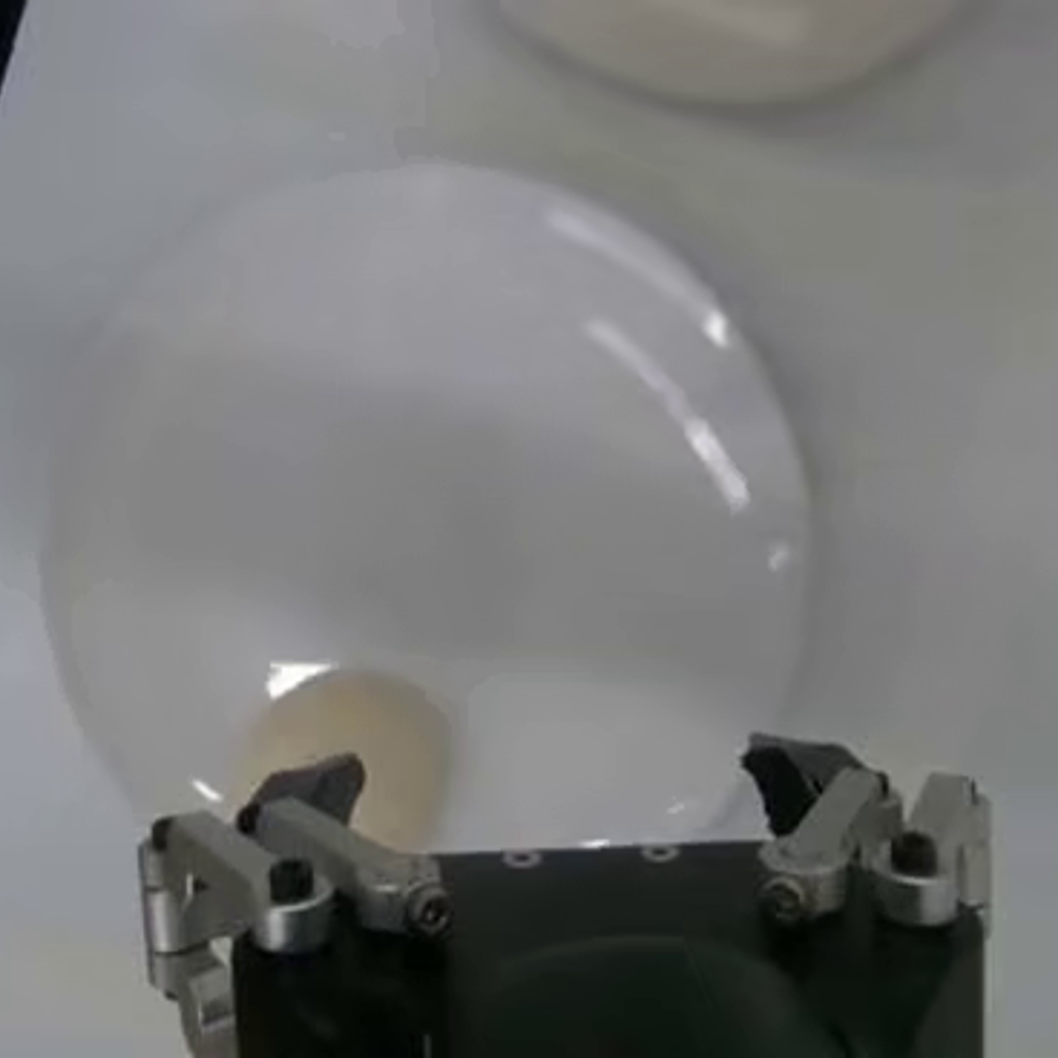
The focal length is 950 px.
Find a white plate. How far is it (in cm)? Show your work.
Location: (426, 464)
Edge pixels: (55, 464), (804, 545)
Span in pixels = √((804 - 55)² + (545 - 464)²) = 753 px
Real span ≈ 31.7 cm
Depth = focal length × real span / span in pixels = 950 × 31.7 / 753 = 40.0 cm
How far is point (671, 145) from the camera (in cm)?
42.2
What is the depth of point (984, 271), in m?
0.431
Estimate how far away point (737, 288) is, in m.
0.422
